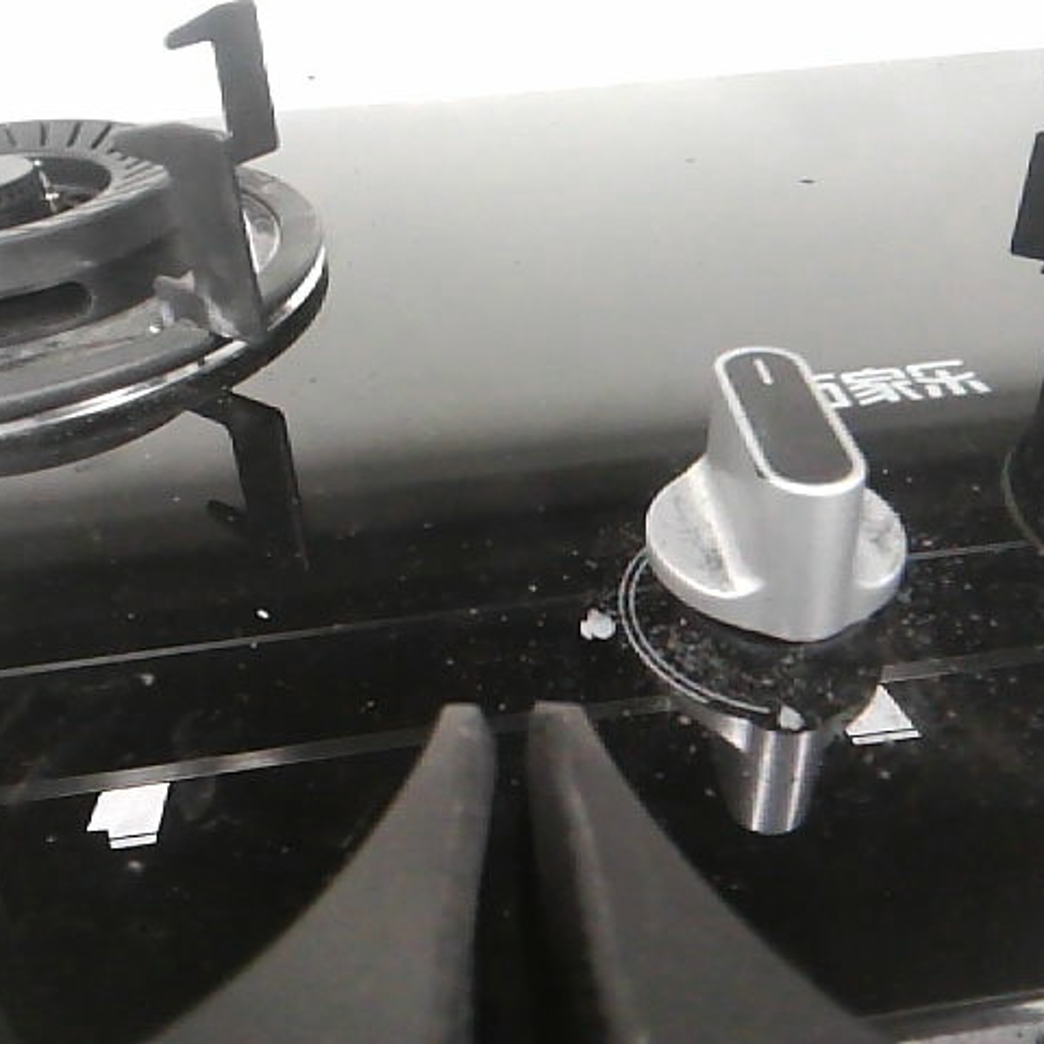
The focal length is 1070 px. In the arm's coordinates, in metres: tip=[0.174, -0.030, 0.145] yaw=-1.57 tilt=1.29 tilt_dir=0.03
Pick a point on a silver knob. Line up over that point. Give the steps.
Silver knob: at (777, 520)
Going straight down, the gripper lands at: (524, 961)
Gap right in the picture ≈ 0.040 m
Gap up in the picture ≈ 0.051 m
Picture right, in the arm's axes = (cos(yaw), sin(yaw)) = (cos(-1.57), sin(-1.57)) = (0.001, -1.000)
Picture up, in the arm's axes = (-sin(yaw), cos(yaw)) = (1.000, 0.001)
Move = gap right × picture right + gap up × picture up = 0.040 × (0.001, -1.000) + 0.051 × (1.000, 0.001) = (0.051, -0.040) m
Target = tip + move = (0.174, -0.030) + (0.051, -0.040) = (0.225, -0.070) m
Distance to move = √(0.051² + (-0.040)²) = 0.065 m
Lined up already (within 0.02 m)? 0.065 ≥ 0.02, so no
